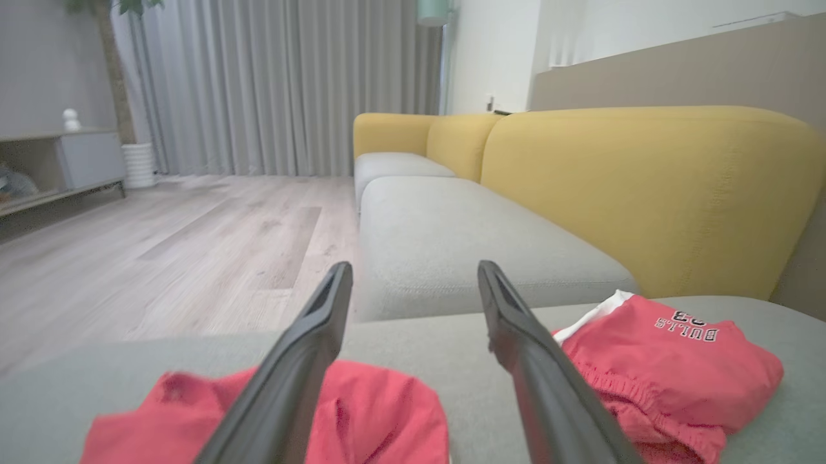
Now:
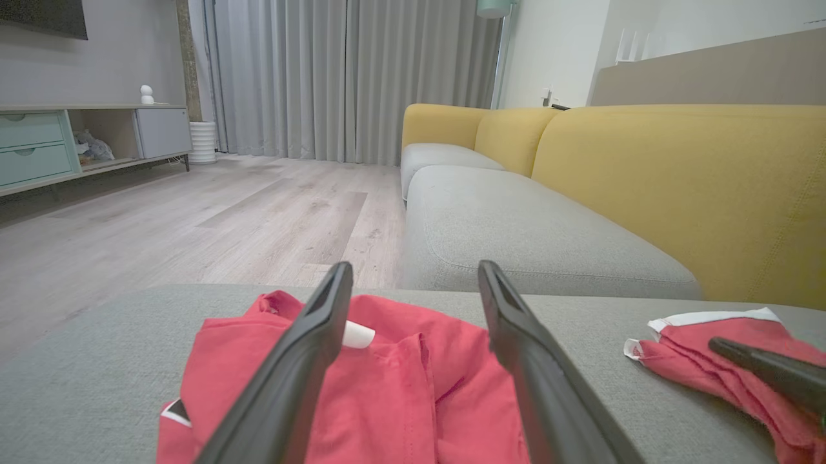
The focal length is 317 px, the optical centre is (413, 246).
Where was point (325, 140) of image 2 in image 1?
[274, 155]
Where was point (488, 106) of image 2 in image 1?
[436, 111]
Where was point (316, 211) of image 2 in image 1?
[268, 231]
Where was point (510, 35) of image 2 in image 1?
[452, 42]
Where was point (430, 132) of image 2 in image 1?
[381, 141]
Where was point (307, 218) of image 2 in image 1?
[258, 240]
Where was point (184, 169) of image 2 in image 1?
[120, 196]
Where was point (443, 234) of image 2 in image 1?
[390, 255]
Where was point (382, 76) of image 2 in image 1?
[328, 86]
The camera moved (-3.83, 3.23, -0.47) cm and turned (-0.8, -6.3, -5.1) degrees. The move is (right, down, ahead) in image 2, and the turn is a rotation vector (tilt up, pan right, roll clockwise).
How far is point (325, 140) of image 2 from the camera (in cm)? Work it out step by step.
In image 1: (274, 155)
Lens distortion: small
With the camera's turn undone = (274, 155) rotated by (0.8, 6.3, 5.1) degrees = (322, 144)
Shift in y = 144 - 140 = 4 px, too small to triangulate
Estimated depth ≈ 341.8 cm
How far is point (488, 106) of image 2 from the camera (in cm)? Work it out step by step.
In image 1: (436, 111)
Lens distortion: small
With the camera's turn undone = (436, 111) rotated by (0.8, 6.3, 5.1) degrees = (484, 108)
Shift in x = 484 - 488 = -4 px, too small to triangulate
Estimated depth ≈ 340.5 cm
